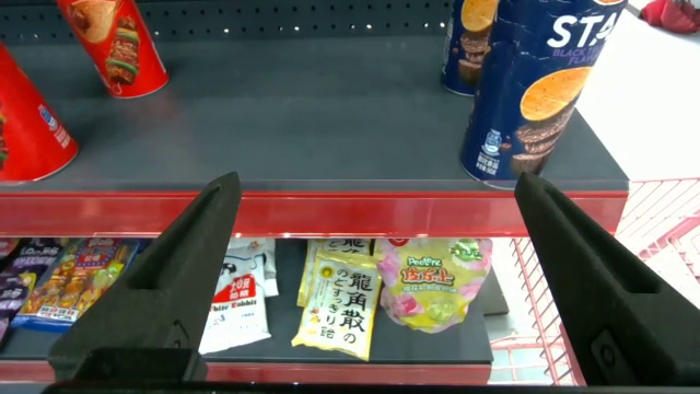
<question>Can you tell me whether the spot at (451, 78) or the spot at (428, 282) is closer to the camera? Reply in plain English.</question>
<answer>Of the spot at (451, 78) and the spot at (428, 282), the lower depth value goes to the spot at (451, 78).</answer>
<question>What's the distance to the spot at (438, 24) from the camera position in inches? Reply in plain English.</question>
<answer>Measured from the camera, the spot at (438, 24) is 18.8 inches away.</answer>
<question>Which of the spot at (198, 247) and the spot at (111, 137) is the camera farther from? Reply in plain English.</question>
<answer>Comparing the spot at (198, 247) with the spot at (111, 137), the object at greater depth is the spot at (111, 137).</answer>
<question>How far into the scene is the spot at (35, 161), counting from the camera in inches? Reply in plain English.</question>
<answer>The picture puts the spot at (35, 161) at a depth of 11.0 inches.</answer>
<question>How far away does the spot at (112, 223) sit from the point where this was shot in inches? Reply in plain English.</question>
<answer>The picture puts the spot at (112, 223) at a depth of 11.0 inches.</answer>
